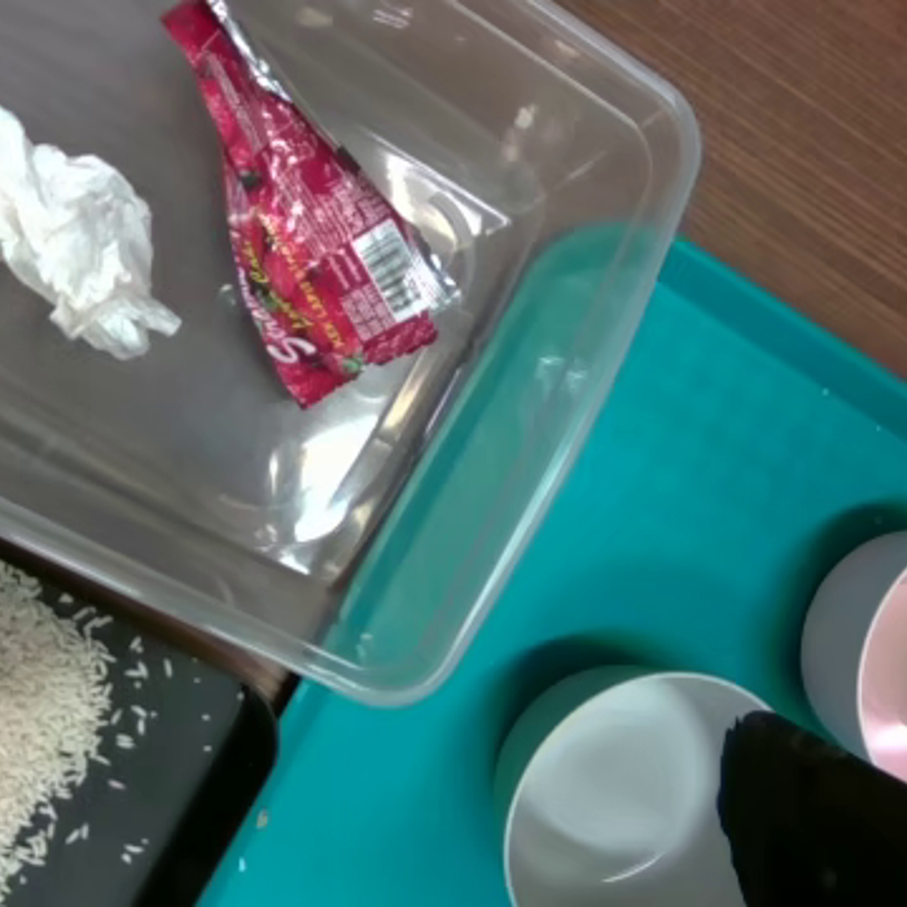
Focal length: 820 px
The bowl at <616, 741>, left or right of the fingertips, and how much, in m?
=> 0.115 m right
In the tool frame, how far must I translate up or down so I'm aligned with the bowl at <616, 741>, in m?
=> 0.179 m down
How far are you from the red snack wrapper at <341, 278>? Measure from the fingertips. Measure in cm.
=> 21.2 cm
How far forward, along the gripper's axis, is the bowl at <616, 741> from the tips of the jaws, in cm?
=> 17.7 cm
